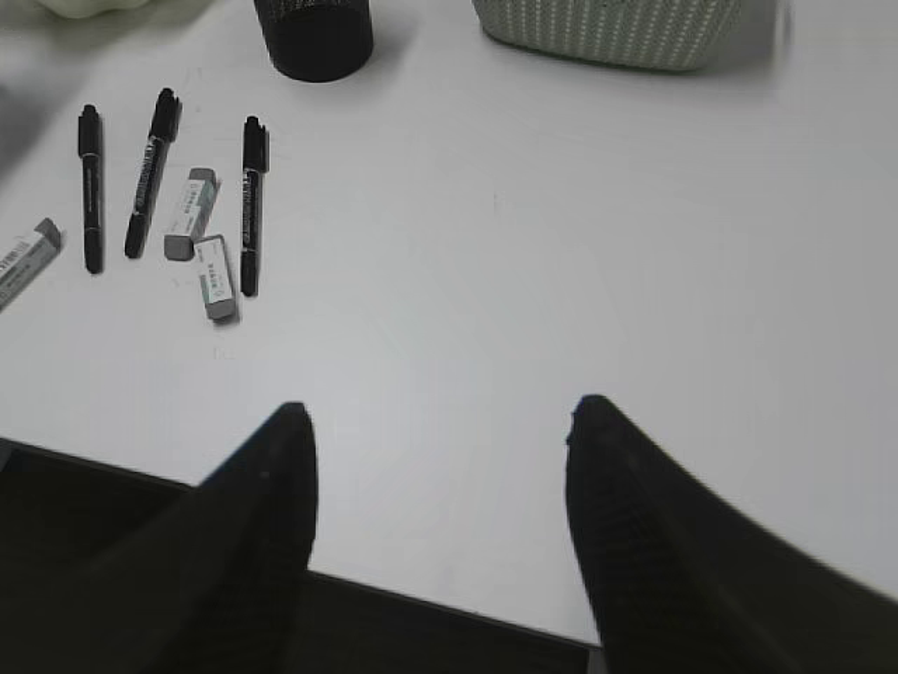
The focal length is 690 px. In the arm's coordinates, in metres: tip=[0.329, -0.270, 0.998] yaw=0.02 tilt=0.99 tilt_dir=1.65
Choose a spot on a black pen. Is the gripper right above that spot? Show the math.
Black pen: at (160, 136)
Spot straight below the gripper: (480, 637)
Offset right in the picture ≈ -0.192 m
Offset up in the picture ≈ 0.293 m
Picture right, in the arm's axes = (cos(yaw), sin(yaw)) = (cos(0.02), sin(0.02)) = (1.000, 0.020)
Picture up, in the arm's axes = (-sin(yaw), cos(yaw)) = (-0.020, 1.000)
Move = offset right × picture right + offset up × picture up = -0.192 × (1.000, 0.020) + 0.293 × (-0.020, 1.000) = (-0.198, 0.289) m
Target = tip + move = (0.329, -0.270) + (-0.198, 0.289) = (0.131, 0.019) m
Distance to move = √((-0.198)² + 0.289²) = 0.350 m
Lined up (within 0.02 m)? 0.350 ≥ 0.02, so no
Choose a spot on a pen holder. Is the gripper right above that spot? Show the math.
Pen holder: at (319, 41)
Spot straight below the gripper: (480, 637)
Offset right in the picture ≈ -0.091 m
Offset up in the picture ≈ 0.355 m
Picture right, in the arm's axes = (cos(yaw), sin(yaw)) = (cos(0.02), sin(0.02)) = (1.000, 0.020)
Picture up, in the arm's axes = (-sin(yaw), cos(yaw)) = (-0.020, 1.000)
Move = offset right × picture right + offset up × picture up = -0.091 × (1.000, 0.020) + 0.355 × (-0.020, 1.000) = (-0.098, 0.353) m
Target = tip + move = (0.329, -0.270) + (-0.098, 0.353) = (0.231, 0.083) m
Distance to move = √((-0.098)² + 0.353²) = 0.366 m
Lined up (within 0.02 m)? 0.366 ≥ 0.02, so no
